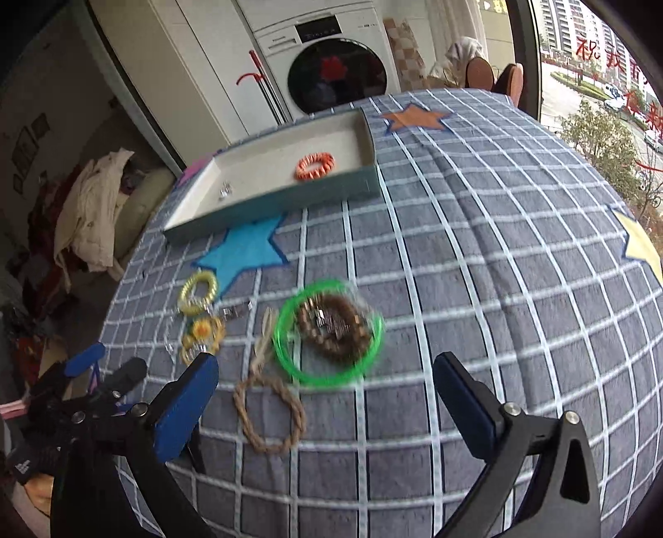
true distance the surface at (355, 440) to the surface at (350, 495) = 3.6 centimetres.
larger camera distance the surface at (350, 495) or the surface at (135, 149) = The surface at (135, 149).
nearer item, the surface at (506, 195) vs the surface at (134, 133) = The surface at (506, 195).
